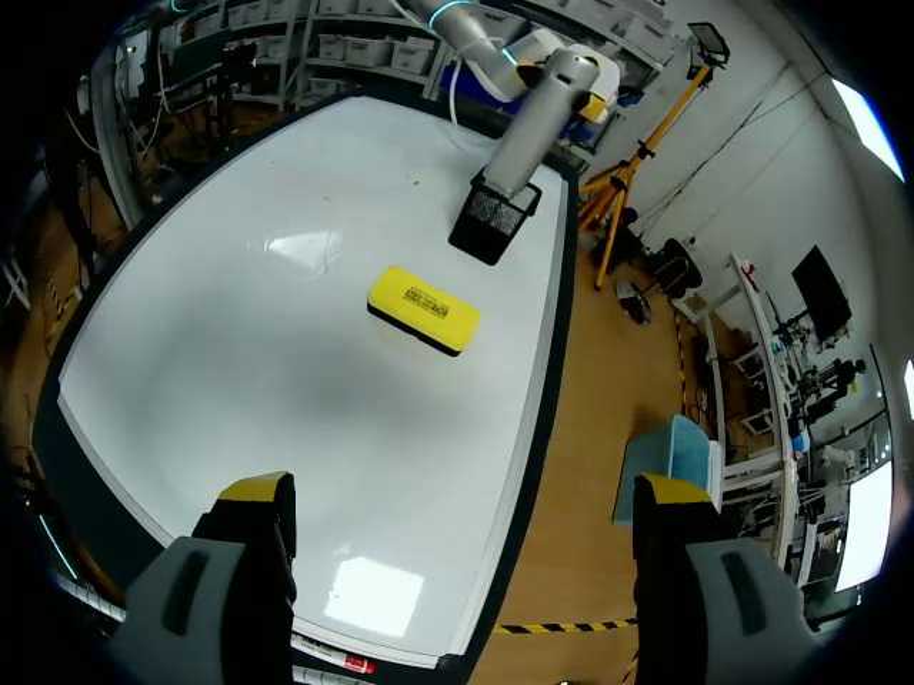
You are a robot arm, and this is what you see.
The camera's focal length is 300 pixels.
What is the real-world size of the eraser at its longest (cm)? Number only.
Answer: 11.5
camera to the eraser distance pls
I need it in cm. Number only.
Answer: 29.2
